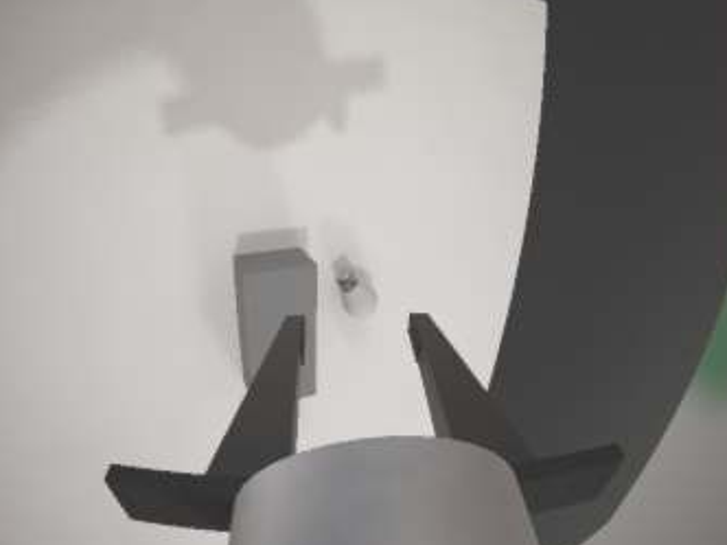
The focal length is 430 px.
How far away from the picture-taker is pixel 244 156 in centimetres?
23.3

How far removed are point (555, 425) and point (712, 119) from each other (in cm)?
204.1

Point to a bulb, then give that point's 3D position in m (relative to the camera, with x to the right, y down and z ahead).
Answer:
[355, 294], at (-0.005, 0.014, 0.280)

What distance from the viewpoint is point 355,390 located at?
1.120ft

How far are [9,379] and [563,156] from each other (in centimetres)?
149.2

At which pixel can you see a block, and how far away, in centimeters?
[270,300], 24.0 centimeters

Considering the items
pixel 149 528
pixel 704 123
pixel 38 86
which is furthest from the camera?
pixel 704 123

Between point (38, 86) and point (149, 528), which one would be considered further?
point (149, 528)

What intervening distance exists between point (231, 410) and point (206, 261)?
120mm

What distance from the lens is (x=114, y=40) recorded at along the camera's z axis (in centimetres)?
17.4

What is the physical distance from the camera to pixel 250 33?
0.207 m

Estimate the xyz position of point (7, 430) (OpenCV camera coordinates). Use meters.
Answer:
(-0.253, 0.118, 0.216)

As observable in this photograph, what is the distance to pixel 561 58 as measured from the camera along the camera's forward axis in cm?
114.5

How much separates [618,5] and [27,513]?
6.525ft

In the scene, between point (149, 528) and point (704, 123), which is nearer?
point (149, 528)

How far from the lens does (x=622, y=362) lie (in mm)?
2184

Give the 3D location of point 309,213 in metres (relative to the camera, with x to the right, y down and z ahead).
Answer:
(-0.034, -0.037, 0.265)

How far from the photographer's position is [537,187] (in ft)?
4.211

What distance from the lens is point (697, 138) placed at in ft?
5.914
